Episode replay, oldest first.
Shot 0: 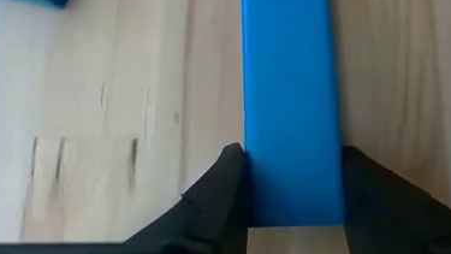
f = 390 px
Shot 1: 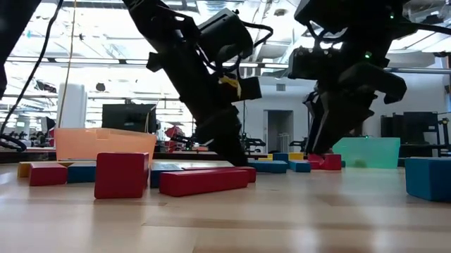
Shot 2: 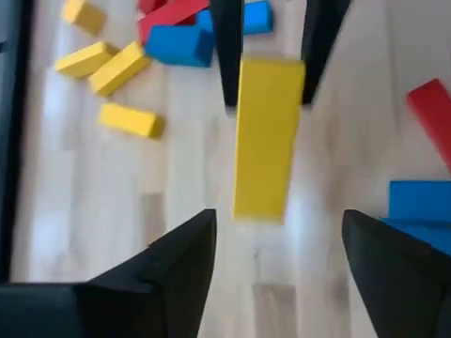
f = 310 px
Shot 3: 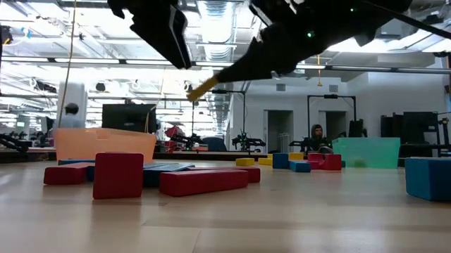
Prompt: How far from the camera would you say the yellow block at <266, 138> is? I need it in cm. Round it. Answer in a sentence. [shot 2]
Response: The yellow block at <266, 138> appears at a camera distance of 13 cm.

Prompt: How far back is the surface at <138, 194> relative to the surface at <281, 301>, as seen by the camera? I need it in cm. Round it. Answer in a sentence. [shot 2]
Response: Taking the surface at <281, 301> as the reference, the surface at <138, 194> is farther away by 8 cm.

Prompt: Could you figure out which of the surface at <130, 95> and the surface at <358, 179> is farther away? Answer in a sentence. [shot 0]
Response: In terms of distance to the camera, between the surface at <130, 95> and the surface at <358, 179> the larger belongs to the surface at <130, 95>.

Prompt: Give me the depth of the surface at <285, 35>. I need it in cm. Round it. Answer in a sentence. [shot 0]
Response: As far as I can tell, the surface at <285, 35> is 10 cm from the camera.

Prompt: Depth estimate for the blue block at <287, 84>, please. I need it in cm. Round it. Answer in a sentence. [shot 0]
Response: The z-distance from the camera to the blue block at <287, 84> is 10 cm.

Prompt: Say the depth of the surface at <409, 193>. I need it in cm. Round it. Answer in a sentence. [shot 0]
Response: The distance from the camera to the surface at <409, 193> is 7 cm.

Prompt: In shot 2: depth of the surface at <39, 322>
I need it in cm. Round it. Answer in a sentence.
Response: In camera coordinates, the surface at <39, 322> has a depth of 4 cm.

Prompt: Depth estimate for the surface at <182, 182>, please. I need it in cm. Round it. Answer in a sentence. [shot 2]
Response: The camera is separated from the surface at <182, 182> by 31 cm.

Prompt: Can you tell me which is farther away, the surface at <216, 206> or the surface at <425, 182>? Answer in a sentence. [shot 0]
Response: Given the surface at <216, 206> and the surface at <425, 182>, the farther one from the lens is the surface at <425, 182>.

